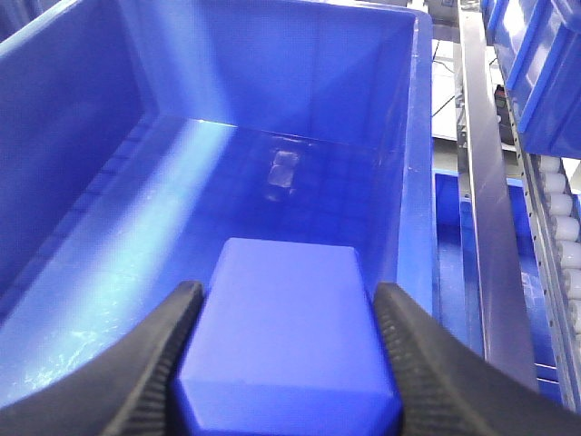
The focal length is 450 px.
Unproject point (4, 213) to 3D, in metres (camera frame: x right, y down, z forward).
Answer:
(-0.248, 0.009, 0.391)

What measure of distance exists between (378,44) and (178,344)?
0.44 m

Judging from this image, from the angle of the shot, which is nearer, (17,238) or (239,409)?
(239,409)

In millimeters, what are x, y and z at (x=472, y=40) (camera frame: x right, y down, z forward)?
(290, -262, 733)

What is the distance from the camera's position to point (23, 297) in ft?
1.31

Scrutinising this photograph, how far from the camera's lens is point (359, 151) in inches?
22.06

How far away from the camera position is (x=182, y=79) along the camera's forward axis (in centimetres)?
55.1

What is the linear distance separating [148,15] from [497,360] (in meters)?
0.48

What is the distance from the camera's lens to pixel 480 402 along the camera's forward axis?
0.210ft

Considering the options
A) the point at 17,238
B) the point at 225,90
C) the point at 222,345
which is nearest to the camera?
the point at 222,345

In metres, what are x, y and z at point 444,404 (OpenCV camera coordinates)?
(0.022, 0.029, 0.066)

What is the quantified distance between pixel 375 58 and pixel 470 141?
164mm

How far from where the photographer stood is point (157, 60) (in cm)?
53.9

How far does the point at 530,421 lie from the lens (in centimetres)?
6.0

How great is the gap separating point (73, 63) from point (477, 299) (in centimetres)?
44.1

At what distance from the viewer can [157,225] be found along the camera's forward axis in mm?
463

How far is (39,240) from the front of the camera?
43.7 centimetres

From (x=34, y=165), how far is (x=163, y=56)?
7.91 inches

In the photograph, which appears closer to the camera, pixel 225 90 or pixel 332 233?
pixel 332 233

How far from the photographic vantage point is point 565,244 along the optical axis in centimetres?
47.8

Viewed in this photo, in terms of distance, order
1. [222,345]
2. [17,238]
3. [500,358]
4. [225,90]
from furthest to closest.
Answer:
[225,90] > [17,238] > [500,358] > [222,345]

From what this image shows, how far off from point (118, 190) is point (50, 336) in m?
0.17

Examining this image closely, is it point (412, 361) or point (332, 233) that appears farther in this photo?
point (332, 233)
